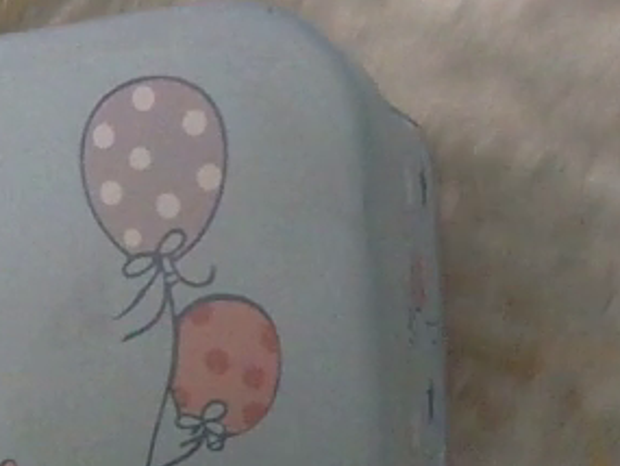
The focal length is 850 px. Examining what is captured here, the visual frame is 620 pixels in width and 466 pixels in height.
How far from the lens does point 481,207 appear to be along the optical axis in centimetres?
14.5

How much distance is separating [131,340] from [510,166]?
8.1 centimetres

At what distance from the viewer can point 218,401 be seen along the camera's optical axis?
0.08 meters

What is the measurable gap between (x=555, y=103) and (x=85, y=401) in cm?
9.2

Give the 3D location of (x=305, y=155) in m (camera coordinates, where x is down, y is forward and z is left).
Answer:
(-0.007, 0.081, 0.001)

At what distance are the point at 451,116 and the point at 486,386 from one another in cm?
4.5

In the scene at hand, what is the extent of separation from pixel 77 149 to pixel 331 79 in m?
0.03

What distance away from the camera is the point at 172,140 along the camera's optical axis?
83mm

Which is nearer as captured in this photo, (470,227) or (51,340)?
(51,340)

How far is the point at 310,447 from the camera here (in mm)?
80

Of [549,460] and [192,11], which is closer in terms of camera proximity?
[192,11]

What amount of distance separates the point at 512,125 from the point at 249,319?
0.254ft

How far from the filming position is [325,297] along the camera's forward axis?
0.263 ft

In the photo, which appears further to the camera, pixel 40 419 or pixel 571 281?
pixel 571 281

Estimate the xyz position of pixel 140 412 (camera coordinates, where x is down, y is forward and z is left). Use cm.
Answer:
(1.8, 8.2, 1.7)

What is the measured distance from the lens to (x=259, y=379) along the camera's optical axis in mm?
81

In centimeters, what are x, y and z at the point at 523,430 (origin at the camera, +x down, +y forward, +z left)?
(3.2, 14.5, -3.4)

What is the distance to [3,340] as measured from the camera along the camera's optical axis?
8.5cm

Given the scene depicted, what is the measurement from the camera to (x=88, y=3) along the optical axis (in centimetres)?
16.2

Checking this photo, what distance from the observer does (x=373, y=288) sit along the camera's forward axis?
8.1 centimetres

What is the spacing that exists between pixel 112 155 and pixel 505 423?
0.294ft
